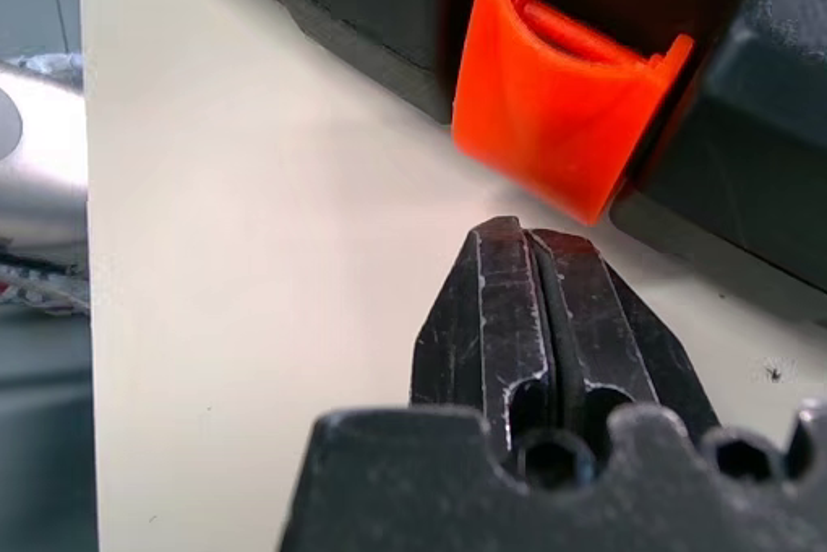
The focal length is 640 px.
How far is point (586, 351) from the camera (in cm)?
6.6
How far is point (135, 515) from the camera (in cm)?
11.7
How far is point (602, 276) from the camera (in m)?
0.082
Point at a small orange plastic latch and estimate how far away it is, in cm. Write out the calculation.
Location: (557, 104)
Edge pixels: (468, 37), (643, 133)
Apparent size = sqrt((643 - 468)**2 + (133 - 37)**2) = 200 px
Physical size ~ 2.7 cm
Distance from the camera = focal length * physical size / apparent size = 640 * 2.7 / 200 = 8.6 cm
